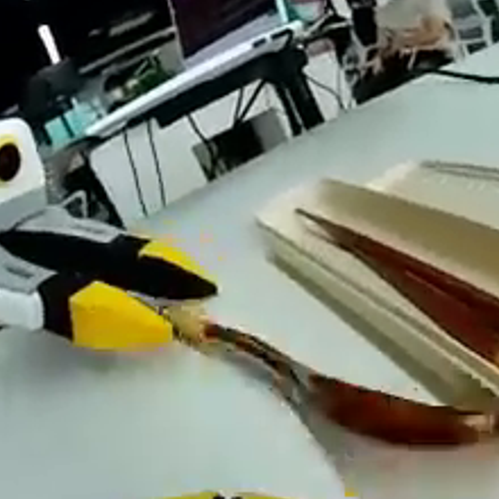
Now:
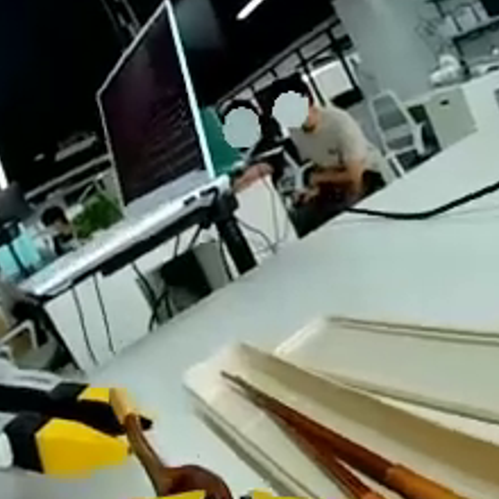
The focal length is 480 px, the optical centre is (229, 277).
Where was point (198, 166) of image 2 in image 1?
[269, 10]
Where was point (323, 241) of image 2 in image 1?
[403, 98]
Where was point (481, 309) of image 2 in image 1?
out of view
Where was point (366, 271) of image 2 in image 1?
[456, 124]
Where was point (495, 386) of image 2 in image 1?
out of view
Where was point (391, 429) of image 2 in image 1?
out of view
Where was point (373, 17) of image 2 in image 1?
out of view
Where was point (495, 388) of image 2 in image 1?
out of view
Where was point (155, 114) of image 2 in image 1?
out of view
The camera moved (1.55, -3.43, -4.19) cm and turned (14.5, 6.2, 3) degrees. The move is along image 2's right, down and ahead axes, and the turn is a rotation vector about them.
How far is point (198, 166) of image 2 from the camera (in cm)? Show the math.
In image 1: (269, 10)
Lens distortion: too large to triangulate
Depth by eye ~ 57.2 cm
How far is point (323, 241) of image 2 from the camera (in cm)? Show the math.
In image 1: (403, 98)
Lens distortion: too large to triangulate
Depth by eye ~ 60.2 cm
